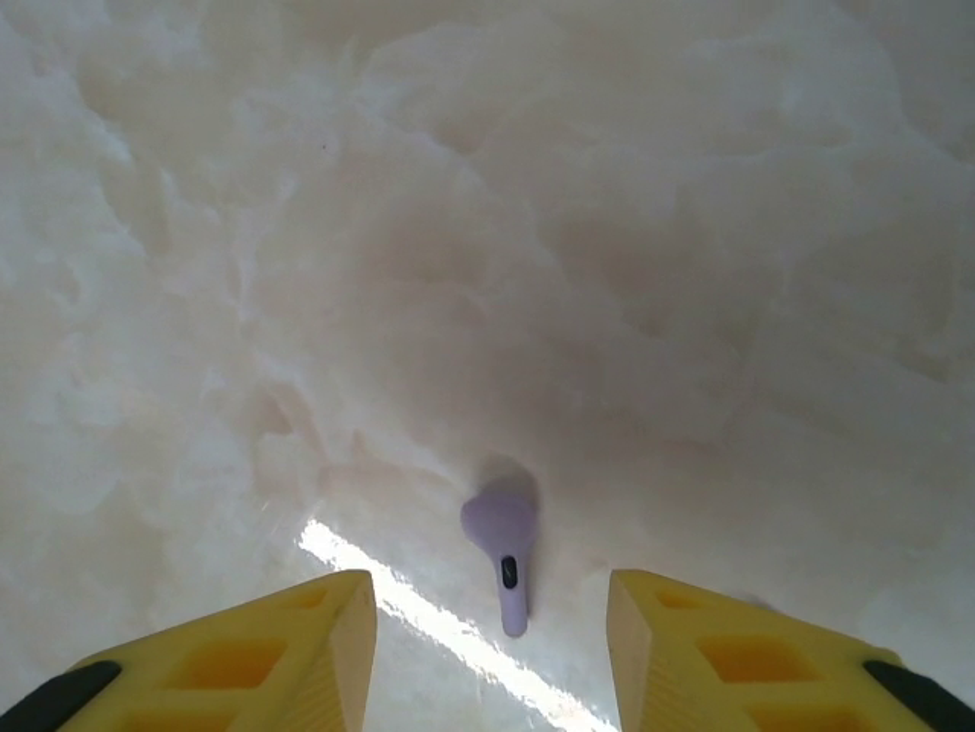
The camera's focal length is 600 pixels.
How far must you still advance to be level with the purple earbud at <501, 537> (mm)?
36 millimeters ahead.
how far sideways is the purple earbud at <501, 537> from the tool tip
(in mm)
Roughly 3 millimeters to the right for the purple earbud at <501, 537>.
